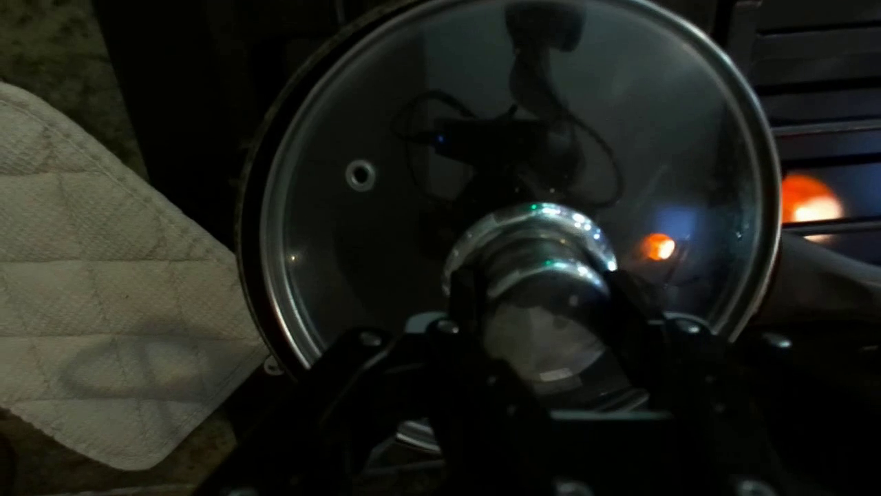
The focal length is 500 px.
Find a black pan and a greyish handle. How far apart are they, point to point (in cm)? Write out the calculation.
Black pan: at (250, 214), depth ≈ 17.6 cm
Greyish handle: at (826, 272), depth ≈ 20.4 cm
Difference in the image plane ≈ 22.3 cm
Depth difference = 20.4 - 17.6 = 2.8 cm
Distance = √(difference in the image plane² + depth difference²) = √(22.3² + 2.8²) = 22.5 cm
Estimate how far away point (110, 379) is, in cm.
31.9
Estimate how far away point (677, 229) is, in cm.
18.6
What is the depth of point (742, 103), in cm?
16.9
